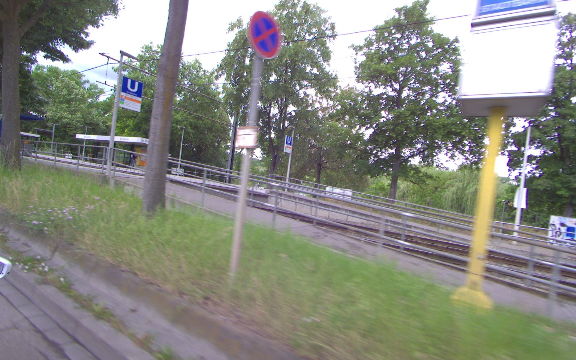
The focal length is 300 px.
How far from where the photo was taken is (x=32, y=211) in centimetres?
456

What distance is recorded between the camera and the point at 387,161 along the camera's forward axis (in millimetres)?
19014

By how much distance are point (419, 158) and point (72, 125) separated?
49.4 meters

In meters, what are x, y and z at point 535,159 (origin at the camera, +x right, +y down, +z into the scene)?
(13.01, -1.47, 15.64)

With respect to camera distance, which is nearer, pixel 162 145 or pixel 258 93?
pixel 258 93

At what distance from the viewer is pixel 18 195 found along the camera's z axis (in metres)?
5.22

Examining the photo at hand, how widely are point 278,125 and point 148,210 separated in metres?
18.5

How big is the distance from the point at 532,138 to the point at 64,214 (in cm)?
1837

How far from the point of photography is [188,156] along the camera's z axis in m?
38.0

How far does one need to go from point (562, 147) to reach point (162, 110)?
19.5 meters

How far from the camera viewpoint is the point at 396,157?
18542 mm

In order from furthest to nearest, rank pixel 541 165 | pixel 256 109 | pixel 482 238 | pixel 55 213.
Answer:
pixel 541 165
pixel 55 213
pixel 482 238
pixel 256 109

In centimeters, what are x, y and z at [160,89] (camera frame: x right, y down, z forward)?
(-223, -164, 512)

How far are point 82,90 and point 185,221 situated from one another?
63.8m

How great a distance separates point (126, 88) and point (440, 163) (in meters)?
18.4

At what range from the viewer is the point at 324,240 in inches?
234

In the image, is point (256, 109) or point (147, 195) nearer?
point (256, 109)

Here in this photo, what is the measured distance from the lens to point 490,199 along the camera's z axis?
10.9ft

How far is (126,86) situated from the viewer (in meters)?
10.0

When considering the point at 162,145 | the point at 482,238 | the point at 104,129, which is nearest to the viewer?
the point at 482,238

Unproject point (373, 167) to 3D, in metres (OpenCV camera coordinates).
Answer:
(5.24, -1.24, 18.55)

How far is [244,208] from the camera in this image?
2.83 metres

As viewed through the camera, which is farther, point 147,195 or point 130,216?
point 147,195
